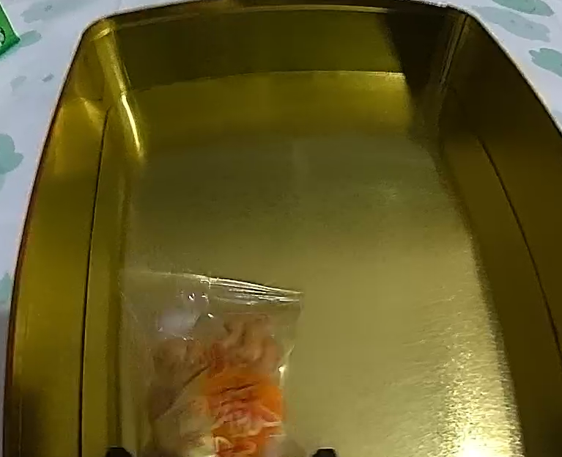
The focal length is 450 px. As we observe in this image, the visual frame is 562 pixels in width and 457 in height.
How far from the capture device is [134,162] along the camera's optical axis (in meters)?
0.19

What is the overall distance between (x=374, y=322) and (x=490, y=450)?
0.06 m

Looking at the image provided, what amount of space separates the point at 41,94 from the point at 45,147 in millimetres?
125

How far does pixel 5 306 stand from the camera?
15.0 cm

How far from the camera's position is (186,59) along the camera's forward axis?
0.20 m

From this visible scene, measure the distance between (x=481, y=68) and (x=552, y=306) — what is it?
0.11m

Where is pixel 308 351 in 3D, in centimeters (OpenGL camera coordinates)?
(0.9, -3.9, -14.3)

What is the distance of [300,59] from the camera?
21.0 cm

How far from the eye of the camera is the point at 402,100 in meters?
0.21

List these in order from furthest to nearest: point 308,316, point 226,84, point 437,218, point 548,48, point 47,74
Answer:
point 548,48, point 47,74, point 226,84, point 437,218, point 308,316

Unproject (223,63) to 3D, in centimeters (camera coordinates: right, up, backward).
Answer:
(-2.5, 8.0, -20.5)

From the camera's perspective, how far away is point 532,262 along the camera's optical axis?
0.539 feet

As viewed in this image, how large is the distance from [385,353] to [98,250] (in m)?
0.11

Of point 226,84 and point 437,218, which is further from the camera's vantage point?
point 226,84

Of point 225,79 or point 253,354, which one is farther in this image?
point 225,79

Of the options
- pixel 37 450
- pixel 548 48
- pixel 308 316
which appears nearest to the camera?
pixel 37 450

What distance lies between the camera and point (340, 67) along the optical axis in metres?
0.22

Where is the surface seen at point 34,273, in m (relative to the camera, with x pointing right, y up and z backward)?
(-0.065, -0.009, -0.107)

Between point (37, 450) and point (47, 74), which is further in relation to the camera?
point (47, 74)

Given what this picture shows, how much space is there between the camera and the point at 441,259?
16.5 cm

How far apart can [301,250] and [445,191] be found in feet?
0.23

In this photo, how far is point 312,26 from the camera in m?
0.20
